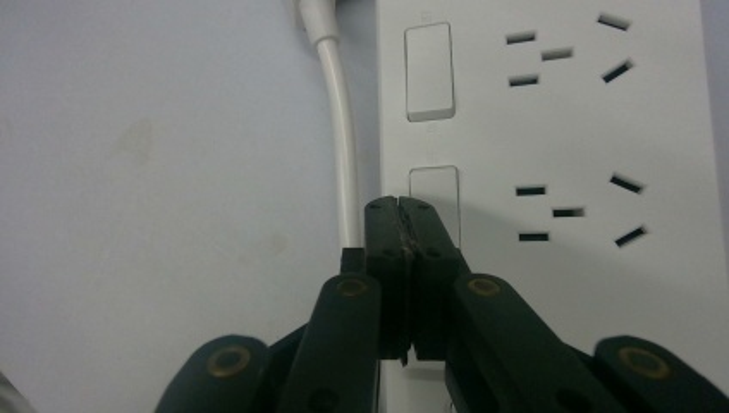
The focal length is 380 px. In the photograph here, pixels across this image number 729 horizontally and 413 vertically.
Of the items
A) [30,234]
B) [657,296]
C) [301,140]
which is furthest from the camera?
[30,234]

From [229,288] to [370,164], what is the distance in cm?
7.7

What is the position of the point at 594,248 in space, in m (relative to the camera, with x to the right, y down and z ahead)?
(0.061, 0.011, 0.098)

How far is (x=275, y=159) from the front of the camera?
0.152 m

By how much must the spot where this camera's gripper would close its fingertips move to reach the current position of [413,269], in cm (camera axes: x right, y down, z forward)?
(0.1, 0.6, -3.6)

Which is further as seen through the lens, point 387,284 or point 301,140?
point 301,140

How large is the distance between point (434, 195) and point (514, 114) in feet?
0.106

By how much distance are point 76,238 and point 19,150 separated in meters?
0.064

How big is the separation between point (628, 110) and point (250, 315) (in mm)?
144

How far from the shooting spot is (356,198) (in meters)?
0.124

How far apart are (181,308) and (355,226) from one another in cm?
9.2

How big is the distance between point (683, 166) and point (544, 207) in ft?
0.112

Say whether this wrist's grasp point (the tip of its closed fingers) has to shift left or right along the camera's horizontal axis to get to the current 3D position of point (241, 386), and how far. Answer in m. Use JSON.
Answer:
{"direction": "left", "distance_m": 0.026}

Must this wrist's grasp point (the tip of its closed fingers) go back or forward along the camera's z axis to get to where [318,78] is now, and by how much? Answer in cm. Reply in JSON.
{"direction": "forward", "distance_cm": 3.8}

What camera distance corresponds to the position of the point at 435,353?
0.250 ft

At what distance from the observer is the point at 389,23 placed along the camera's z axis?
0.119 m

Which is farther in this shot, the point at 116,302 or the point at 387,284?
the point at 116,302

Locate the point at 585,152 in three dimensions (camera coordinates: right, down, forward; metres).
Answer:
(0.060, -0.014, 0.100)

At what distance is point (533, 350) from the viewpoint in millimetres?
55

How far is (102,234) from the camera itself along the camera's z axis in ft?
0.574

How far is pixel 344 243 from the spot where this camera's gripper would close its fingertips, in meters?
0.019

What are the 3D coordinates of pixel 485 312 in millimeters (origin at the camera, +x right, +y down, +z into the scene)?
(21, 18, 63)

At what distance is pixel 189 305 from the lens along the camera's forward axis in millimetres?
158

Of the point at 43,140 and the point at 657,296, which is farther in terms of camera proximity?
the point at 43,140

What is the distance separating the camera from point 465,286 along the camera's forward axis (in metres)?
0.070

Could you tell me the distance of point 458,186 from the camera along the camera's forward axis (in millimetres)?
109

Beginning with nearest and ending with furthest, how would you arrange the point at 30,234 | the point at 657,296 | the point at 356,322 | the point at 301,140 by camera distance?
the point at 356,322 < the point at 657,296 < the point at 301,140 < the point at 30,234
